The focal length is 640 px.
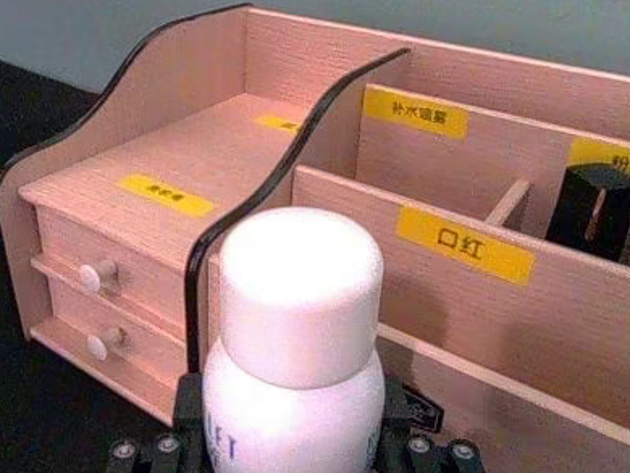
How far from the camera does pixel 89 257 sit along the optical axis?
0.275 meters

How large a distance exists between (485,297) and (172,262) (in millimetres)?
117

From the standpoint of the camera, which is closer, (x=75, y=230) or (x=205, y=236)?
(x=205, y=236)

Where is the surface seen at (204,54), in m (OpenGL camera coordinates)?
(-0.063, 0.105, -0.354)

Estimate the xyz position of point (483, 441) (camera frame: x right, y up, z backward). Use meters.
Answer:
(0.050, -0.061, -0.197)

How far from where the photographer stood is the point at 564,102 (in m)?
0.305

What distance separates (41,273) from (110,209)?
64 mm

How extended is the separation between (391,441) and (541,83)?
217 mm

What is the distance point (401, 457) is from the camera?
5.71 inches

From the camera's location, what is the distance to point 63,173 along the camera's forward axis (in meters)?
0.289

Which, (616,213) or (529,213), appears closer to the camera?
(616,213)

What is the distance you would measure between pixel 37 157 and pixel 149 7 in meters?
0.306

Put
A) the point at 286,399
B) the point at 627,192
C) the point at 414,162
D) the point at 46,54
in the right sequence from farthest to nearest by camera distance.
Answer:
the point at 46,54, the point at 414,162, the point at 627,192, the point at 286,399

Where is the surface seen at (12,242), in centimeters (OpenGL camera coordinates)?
(-13.9, -0.3, -28.1)

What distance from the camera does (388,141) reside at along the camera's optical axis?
303mm

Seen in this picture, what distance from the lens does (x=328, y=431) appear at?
130mm

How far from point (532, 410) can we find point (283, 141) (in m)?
0.199

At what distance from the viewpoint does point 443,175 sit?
296mm

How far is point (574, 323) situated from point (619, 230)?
0.038m

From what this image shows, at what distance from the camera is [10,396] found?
282 mm

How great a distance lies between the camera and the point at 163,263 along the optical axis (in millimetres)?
241

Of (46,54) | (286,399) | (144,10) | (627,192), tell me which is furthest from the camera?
(46,54)

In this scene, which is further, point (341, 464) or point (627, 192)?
point (627, 192)
